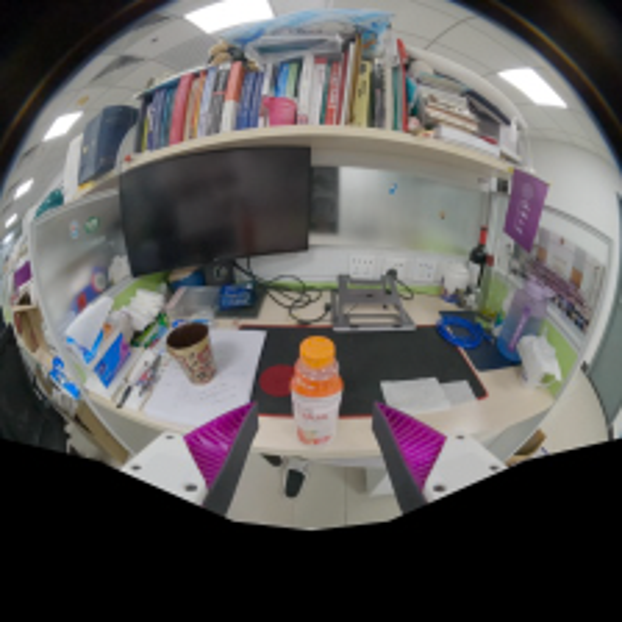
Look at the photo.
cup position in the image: [192, 351]
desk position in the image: [417, 370]
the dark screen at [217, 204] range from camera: 0.575 m.
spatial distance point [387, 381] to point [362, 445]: 0.160 m.
